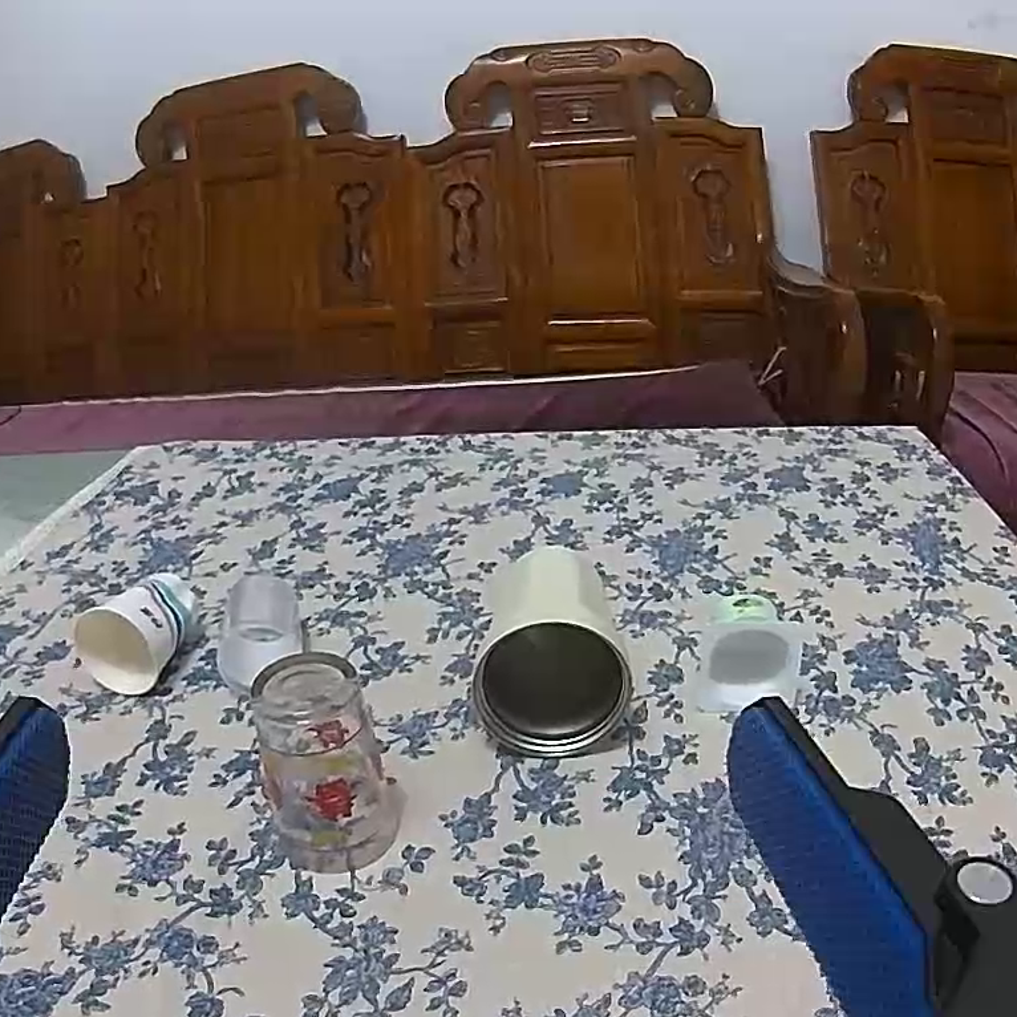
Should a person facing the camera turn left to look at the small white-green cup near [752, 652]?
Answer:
yes
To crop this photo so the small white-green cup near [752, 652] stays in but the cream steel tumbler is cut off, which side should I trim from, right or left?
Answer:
left
